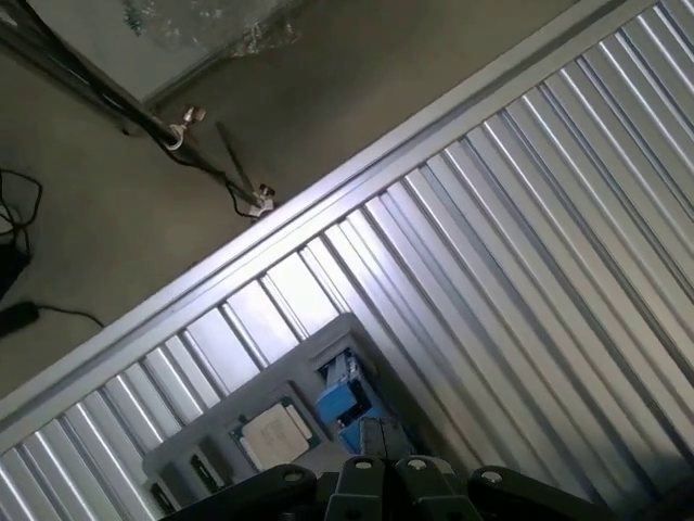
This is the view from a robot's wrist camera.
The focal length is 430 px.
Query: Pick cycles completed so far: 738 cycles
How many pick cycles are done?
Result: 738 cycles have been completed so far.
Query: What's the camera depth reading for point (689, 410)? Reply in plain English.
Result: The depth at point (689, 410) is 33.6 centimeters.
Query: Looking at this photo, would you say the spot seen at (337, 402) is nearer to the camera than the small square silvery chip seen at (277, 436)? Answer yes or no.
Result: yes
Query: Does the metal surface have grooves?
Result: Yes, it does.
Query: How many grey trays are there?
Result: There is one grey tray.
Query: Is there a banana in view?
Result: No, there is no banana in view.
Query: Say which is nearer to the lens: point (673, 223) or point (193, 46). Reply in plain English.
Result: Comparing point (673, 223) and point (193, 46), the smaller distance from the camera belongs to point (673, 223).
